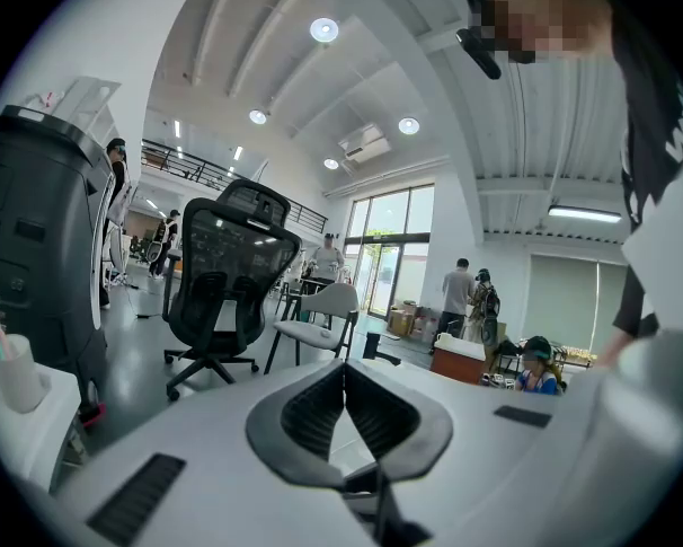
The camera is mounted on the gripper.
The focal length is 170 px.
Give me the depth of the point at x=386, y=247. Answer in m. Number only.
5.11
distance camera the point at x=468, y=193
Answer in m. Number only.
1.84
What is the direct line distance between the point at x=477, y=231 and the point at x=338, y=178 (m)? Number only.
5.38
